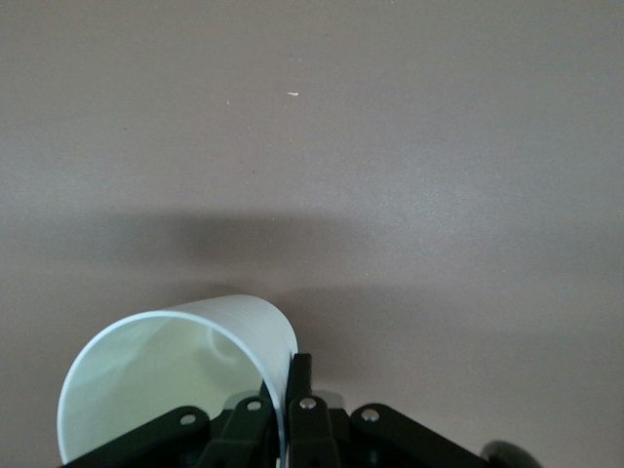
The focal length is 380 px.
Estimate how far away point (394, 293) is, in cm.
22.5
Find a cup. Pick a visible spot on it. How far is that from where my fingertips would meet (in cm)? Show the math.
Where the fingertips would meet: at (289, 372), depth ≈ 16.4 cm
Cup: at (200, 353), depth ≈ 20.2 cm
Ahead = object depth - fingertip depth = 20.2 - 16.4 = 3.8 cm
Right of the fingertips ≈ -5.0 cm
Down from the fingertips ≈ 0.3 cm
Distance = √(ahead² + right² + down²) = √(3.8² + (-5.0)² + 0.3²) = 6.3 cm
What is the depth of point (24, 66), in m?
0.227
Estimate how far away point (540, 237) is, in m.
0.221
